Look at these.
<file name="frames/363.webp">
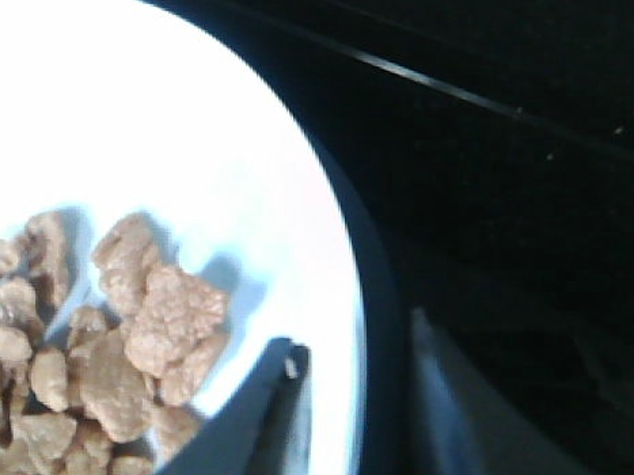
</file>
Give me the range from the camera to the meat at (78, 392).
0.159 m

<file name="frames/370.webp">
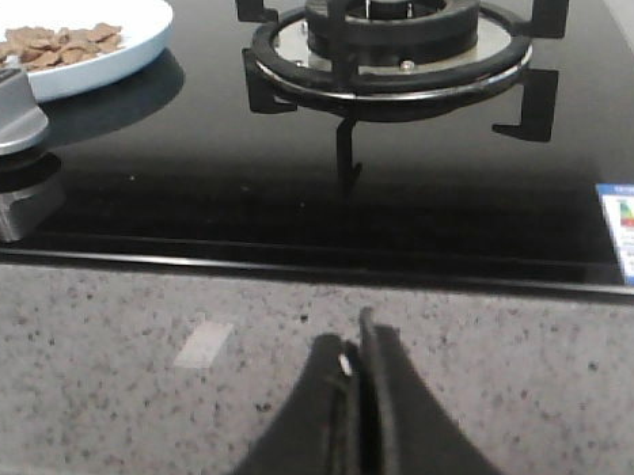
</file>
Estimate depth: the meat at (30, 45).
0.423 m

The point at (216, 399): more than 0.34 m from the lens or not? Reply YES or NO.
NO

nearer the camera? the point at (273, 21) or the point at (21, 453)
the point at (21, 453)

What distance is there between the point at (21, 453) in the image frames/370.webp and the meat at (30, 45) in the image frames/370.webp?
0.307 m

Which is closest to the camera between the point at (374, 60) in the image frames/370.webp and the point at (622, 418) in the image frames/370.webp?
the point at (622, 418) in the image frames/370.webp

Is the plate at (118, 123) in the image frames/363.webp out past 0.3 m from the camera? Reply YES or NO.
NO

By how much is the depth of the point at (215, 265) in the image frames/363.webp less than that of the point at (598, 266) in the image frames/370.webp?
0.070 m

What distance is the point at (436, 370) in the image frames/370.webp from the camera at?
0.206 m

